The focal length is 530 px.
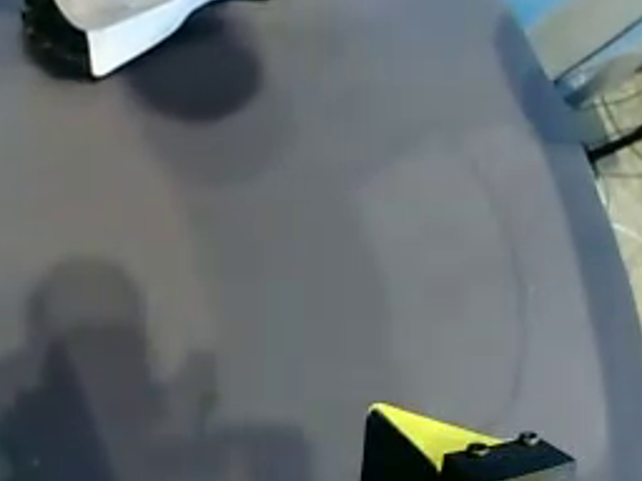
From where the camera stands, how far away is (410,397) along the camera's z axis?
14.18 inches

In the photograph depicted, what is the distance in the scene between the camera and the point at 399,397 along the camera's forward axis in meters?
0.357

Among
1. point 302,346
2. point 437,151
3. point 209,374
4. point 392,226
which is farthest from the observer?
point 437,151

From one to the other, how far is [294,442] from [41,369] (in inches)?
6.41

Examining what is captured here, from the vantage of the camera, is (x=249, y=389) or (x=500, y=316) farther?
(x=500, y=316)

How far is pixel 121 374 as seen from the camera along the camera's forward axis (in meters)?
0.289

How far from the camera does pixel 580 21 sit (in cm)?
72.0

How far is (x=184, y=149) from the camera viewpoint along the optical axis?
1.090 feet

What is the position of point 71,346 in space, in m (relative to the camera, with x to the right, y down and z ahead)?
(-0.142, 0.064, 0.280)

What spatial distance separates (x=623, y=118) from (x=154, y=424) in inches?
80.00

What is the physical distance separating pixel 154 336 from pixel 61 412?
7.2cm

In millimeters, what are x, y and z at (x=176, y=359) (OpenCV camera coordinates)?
(-84, 72, 304)

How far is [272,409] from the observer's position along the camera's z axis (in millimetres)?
320

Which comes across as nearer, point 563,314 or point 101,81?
point 101,81

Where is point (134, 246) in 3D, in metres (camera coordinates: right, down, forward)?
(-0.112, 0.004, 0.307)

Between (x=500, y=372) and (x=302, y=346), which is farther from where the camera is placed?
(x=500, y=372)

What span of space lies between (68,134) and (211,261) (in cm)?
12.3

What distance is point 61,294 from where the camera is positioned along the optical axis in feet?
0.930

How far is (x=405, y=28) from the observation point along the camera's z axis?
0.432 m

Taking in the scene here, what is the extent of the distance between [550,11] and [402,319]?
632mm

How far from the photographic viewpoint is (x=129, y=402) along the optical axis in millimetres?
287

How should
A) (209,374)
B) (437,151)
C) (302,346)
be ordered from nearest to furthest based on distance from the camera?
(209,374) → (302,346) → (437,151)

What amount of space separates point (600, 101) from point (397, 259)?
1.747m
